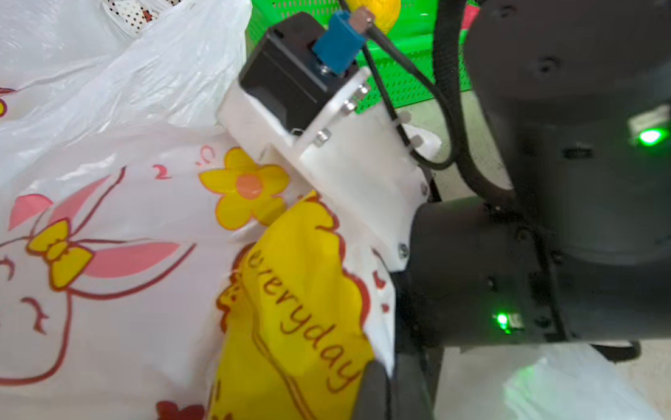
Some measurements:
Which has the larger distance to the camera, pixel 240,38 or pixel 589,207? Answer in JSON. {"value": "pixel 240,38"}
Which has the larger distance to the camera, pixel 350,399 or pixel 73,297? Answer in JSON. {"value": "pixel 73,297"}
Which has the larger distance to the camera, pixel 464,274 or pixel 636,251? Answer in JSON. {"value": "pixel 464,274"}
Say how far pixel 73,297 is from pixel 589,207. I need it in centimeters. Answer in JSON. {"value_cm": 16.6}
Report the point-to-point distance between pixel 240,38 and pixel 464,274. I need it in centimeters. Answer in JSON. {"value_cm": 24.0}
